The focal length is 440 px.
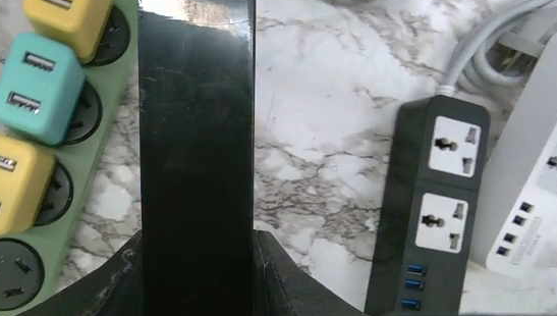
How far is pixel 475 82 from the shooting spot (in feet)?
1.098

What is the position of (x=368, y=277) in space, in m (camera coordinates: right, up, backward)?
(0.060, -0.082, -0.306)

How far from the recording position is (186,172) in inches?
4.68

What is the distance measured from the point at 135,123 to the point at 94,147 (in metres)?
0.041

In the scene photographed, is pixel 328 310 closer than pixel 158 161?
Yes

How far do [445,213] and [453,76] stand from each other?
97 mm

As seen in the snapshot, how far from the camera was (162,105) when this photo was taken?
0.384 feet

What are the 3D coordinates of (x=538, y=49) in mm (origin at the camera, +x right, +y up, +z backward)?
(168, 70, -313)

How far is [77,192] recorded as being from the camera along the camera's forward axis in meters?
0.220

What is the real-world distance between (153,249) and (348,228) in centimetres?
20.5

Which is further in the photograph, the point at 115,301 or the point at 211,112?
the point at 211,112

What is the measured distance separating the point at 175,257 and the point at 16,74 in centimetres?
11.4

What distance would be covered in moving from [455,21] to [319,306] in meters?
0.319

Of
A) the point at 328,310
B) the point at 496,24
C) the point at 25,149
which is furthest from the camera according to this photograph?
the point at 496,24

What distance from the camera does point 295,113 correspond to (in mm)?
298

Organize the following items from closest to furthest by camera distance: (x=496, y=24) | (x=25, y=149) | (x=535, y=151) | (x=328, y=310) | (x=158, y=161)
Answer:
(x=328, y=310), (x=158, y=161), (x=25, y=149), (x=535, y=151), (x=496, y=24)

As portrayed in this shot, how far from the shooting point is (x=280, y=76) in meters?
0.297

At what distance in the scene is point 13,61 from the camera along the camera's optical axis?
0.567ft

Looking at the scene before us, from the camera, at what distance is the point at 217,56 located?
121 mm

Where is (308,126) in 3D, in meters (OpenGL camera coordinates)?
(0.019, 0.020, -0.300)

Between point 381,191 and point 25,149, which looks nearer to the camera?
point 25,149

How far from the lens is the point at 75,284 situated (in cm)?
9.0
